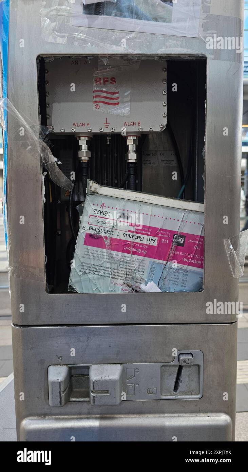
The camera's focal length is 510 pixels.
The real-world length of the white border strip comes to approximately 203 millimetres.
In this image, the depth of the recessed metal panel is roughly 866 millimetres.
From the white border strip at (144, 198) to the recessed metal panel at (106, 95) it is 185 millimetres.
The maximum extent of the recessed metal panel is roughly 202 millimetres.
